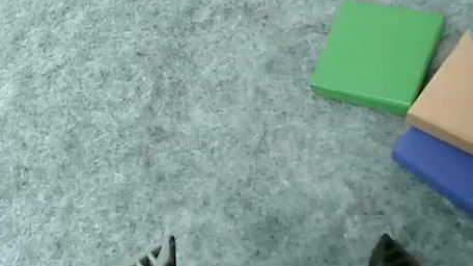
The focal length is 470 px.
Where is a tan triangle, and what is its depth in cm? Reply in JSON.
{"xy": [457, 108], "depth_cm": 14.2}
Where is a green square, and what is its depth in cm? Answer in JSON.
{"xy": [380, 49], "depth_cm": 16.3}
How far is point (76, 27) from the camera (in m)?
0.220
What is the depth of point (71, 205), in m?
0.189
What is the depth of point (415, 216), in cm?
14.8
